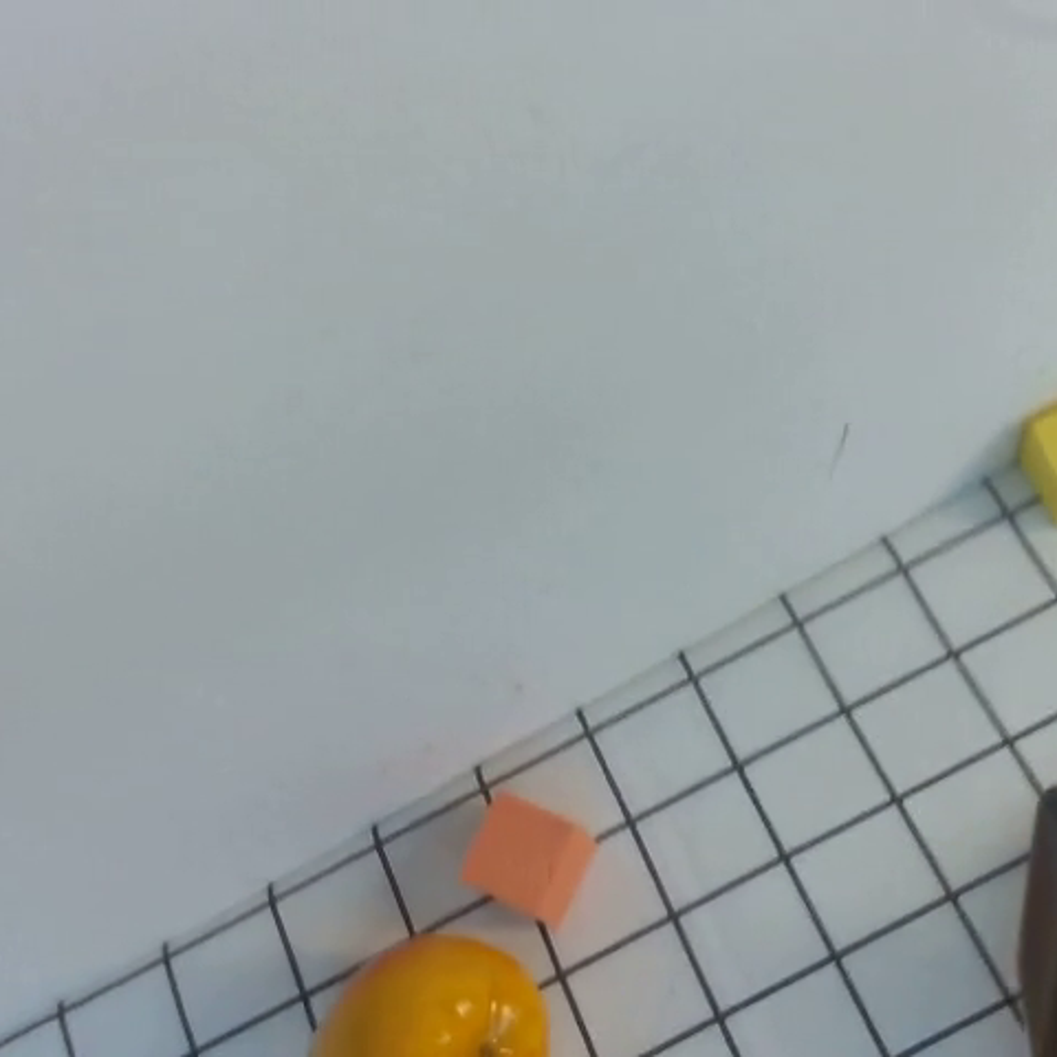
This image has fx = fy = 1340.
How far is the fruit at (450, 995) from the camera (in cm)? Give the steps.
True size ≈ 7.2 cm
Endpoints: (342, 995), (542, 995)
Size in pixels = 542 − 342 = 200 px
Distance = focal length × true size / size in pixels = 1340 × 7.2 / 200 = 48.2 cm
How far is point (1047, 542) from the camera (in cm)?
57.1
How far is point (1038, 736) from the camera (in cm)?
53.7
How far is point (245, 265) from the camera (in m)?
0.285
